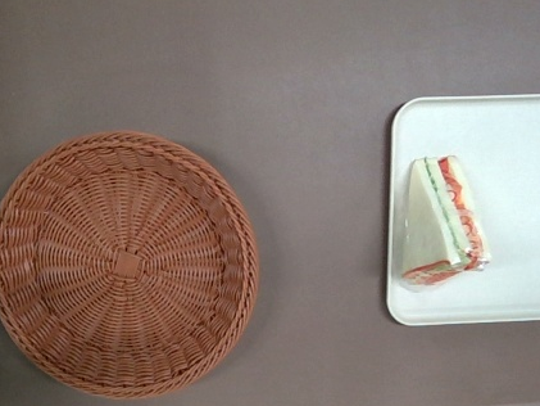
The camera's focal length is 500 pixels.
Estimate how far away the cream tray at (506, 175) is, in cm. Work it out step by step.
Physical size ≈ 26.8 cm
Edges: (506, 95), (506, 320)
Size in the image = 320 - 95 = 225 px
Distance from the camera = focal length * physical size / size in the image = 500 * 26.8 / 225 = 59.6 cm
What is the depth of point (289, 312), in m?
0.613
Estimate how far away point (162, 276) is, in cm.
58.4
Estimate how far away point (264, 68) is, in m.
0.555
